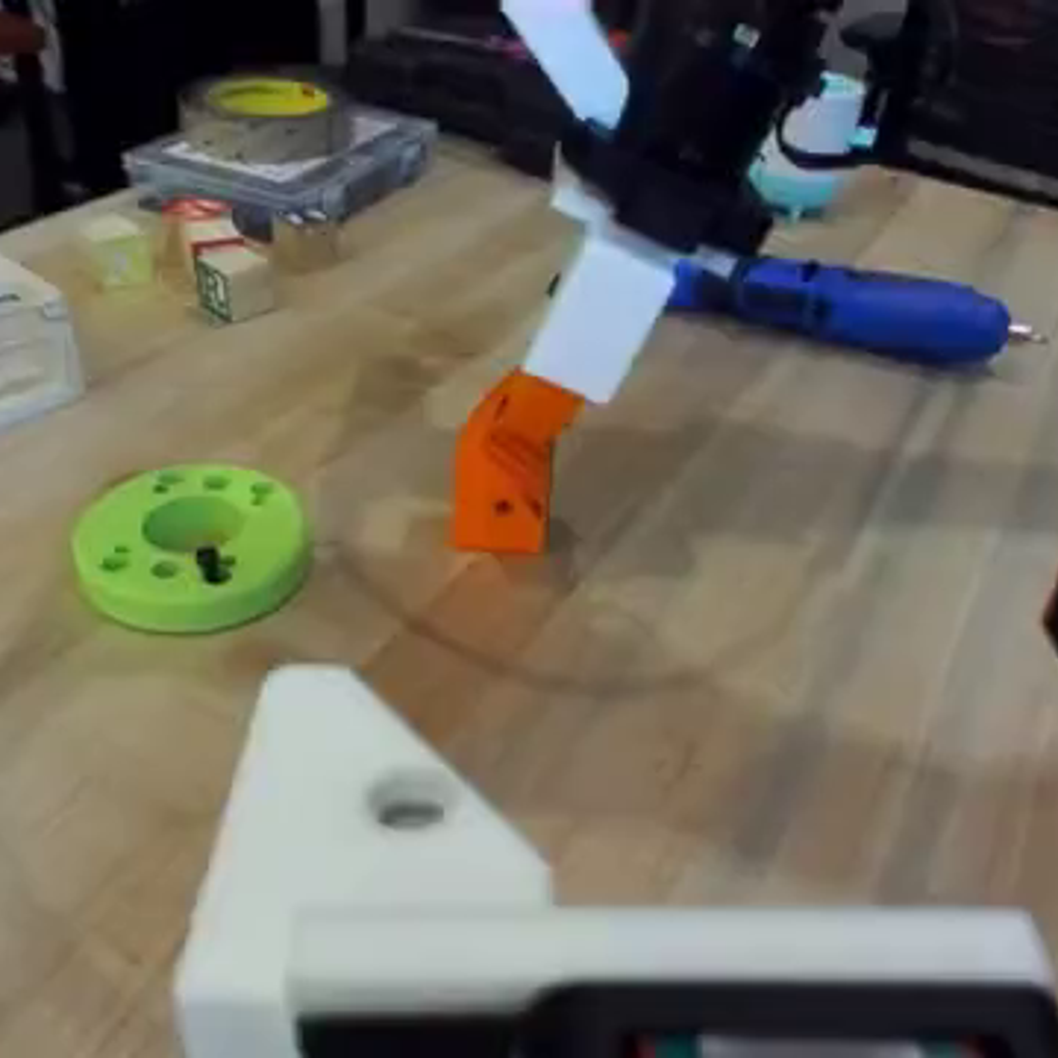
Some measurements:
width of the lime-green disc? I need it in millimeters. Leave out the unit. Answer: 87
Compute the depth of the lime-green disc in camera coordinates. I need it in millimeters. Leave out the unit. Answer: 393
